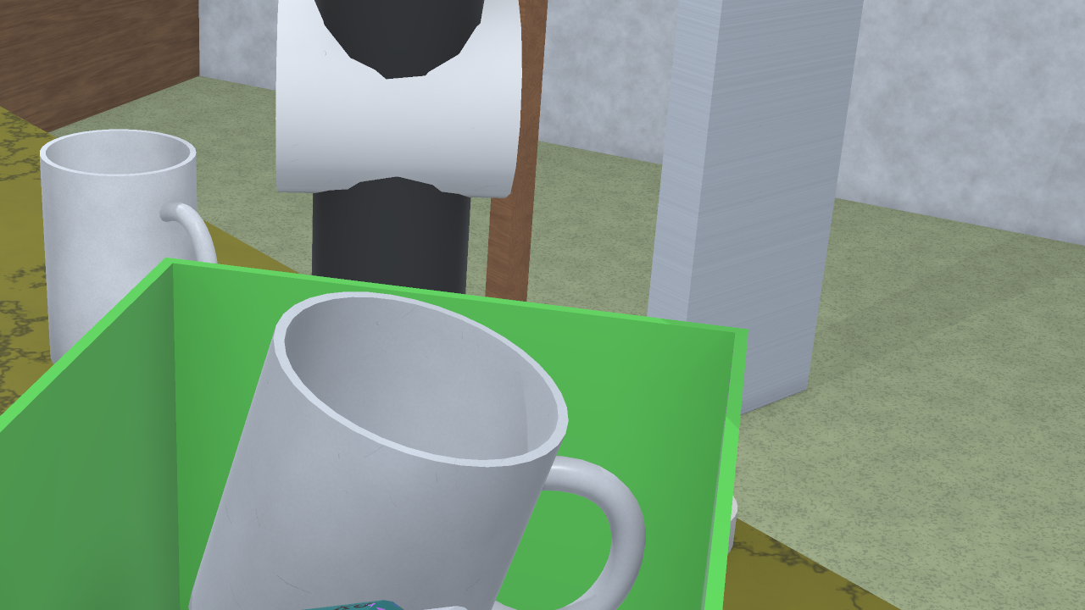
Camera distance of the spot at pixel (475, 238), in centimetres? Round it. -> approximately 364 centimeters
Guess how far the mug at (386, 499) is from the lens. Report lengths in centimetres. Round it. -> approximately 42 centimeters
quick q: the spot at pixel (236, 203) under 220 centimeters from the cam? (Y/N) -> N
